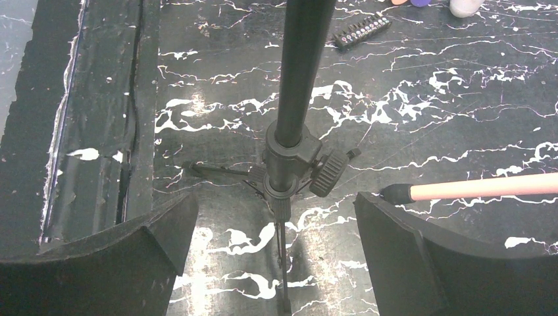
Which direction, left or right, would the beige-pink tube at (537, 184) need to go to end up on the other side of the black rod at (299, 34) as seen by the camera?
left
To have a horizontal scan of the image reach the black rod at (299, 34) only after the beige-pink tube at (537, 184), should it begin at the left or right edge?
right
Would the beige-pink tube at (537, 184) need a longer hook than the black rod at (299, 34) to pull it in to the camera?
yes
